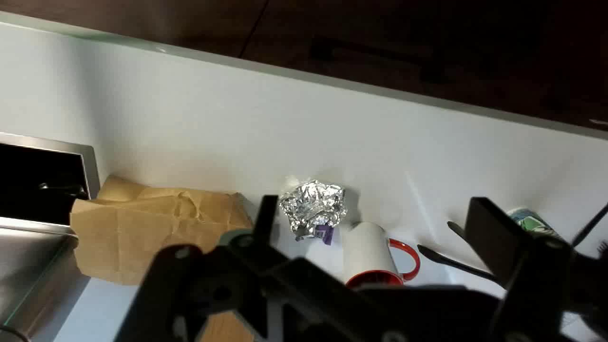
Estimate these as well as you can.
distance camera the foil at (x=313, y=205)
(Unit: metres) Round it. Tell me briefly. Relative to the camera, the foil at (x=313, y=205) sits at a depth of 0.53 metres.
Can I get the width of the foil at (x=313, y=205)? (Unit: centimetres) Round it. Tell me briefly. The foil at (x=313, y=205) has a width of 10 centimetres.
